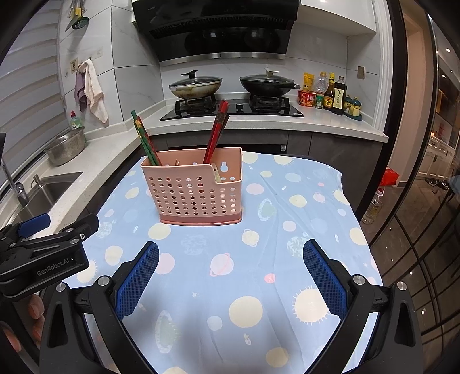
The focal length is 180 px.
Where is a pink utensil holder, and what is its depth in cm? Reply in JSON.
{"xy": [187, 195], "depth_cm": 32.4}
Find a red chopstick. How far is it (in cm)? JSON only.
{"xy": [222, 110], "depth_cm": 28.2}
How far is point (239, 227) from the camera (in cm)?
36.5
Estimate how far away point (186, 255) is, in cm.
31.4
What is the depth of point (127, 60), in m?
0.639
